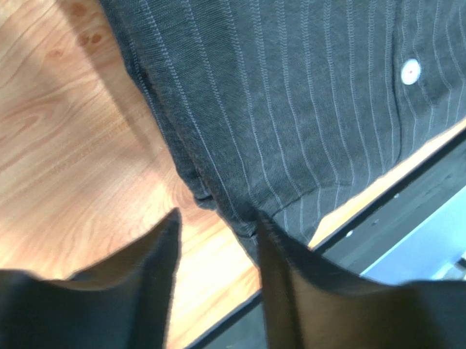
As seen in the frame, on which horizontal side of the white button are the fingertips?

left

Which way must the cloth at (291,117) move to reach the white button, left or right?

right

